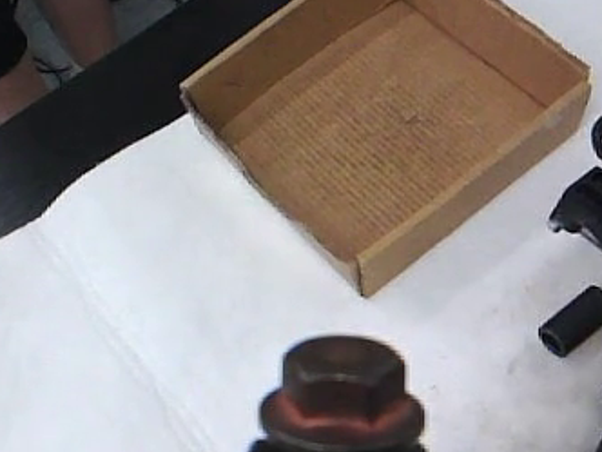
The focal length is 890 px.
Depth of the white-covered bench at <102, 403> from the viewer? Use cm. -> 43.9
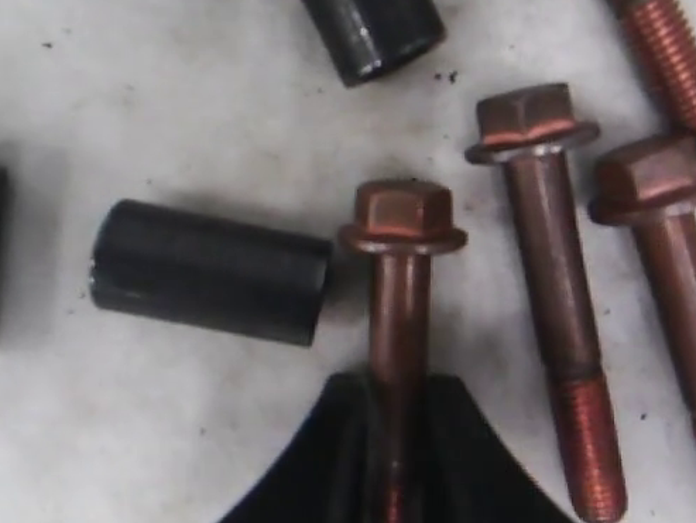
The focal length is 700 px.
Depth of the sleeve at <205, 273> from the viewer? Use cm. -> 10.5
